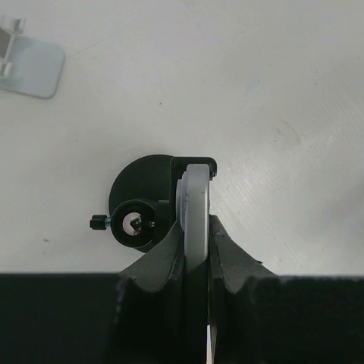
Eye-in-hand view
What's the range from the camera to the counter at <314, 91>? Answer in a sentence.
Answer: Relative to the camera, the counter at <314, 91> sits at a depth of 37.6 centimeters.
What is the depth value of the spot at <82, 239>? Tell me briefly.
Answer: The spot at <82, 239> is at a depth of 34.0 centimeters.
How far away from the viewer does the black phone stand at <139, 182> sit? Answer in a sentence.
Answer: From where the picture was taken, the black phone stand at <139, 182> is about 34.2 centimeters away.
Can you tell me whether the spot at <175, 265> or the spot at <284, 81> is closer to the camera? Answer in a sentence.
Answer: Looking at the spot at <175, 265> and the spot at <284, 81>, the camera sits closer to the spot at <175, 265>.
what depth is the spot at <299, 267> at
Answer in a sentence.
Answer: The distance from the camera to the spot at <299, 267> is 34.8 centimeters.
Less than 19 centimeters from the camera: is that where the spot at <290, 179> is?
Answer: No
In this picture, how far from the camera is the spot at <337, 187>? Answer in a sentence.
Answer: The camera sees the spot at <337, 187> at a depth of 36.2 centimeters.
